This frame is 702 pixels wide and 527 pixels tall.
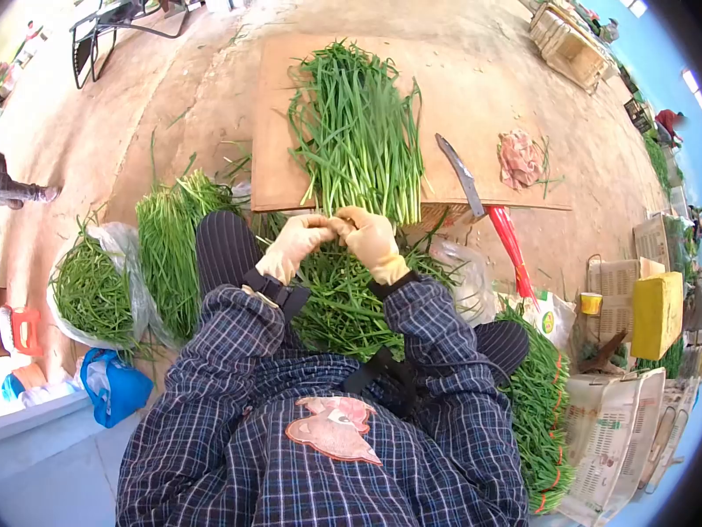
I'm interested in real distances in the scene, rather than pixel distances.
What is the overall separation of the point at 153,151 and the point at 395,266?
1.156 meters

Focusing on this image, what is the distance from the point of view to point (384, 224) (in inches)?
15.49

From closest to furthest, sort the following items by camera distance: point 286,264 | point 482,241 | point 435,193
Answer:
point 286,264
point 435,193
point 482,241

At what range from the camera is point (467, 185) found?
0.565 metres

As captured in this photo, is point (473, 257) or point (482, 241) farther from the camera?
point (482, 241)

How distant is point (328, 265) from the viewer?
67.5 centimetres

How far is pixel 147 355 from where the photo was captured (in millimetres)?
779

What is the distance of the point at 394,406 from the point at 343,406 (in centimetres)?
19.0

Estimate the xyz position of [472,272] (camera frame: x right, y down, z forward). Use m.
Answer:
(0.346, 0.026, 0.707)

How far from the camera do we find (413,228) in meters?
0.704

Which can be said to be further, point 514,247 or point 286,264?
point 514,247

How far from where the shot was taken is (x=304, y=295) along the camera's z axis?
0.405m

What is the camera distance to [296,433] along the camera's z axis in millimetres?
200

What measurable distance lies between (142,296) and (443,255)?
101.9 cm

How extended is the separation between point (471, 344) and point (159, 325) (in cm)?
95.1

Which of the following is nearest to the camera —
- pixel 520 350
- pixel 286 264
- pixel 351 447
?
pixel 351 447

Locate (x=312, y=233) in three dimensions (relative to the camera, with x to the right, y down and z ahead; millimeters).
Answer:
(-58, -45, 403)

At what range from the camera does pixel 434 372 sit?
360 millimetres

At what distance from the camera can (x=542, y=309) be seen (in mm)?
1016

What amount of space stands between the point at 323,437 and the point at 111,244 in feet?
3.096

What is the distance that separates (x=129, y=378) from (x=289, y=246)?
3.030 feet

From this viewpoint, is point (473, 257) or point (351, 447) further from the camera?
point (473, 257)

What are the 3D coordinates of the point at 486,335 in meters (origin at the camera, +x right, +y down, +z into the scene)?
(0.270, 0.140, 0.472)
